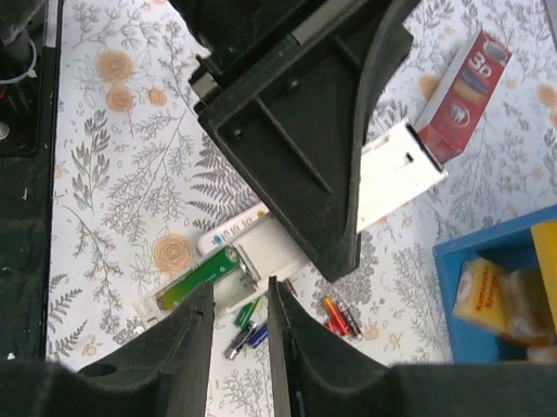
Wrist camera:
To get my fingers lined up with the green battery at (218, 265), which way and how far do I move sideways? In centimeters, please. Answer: left 1.0 cm
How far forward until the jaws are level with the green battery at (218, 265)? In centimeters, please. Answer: 3.1 cm
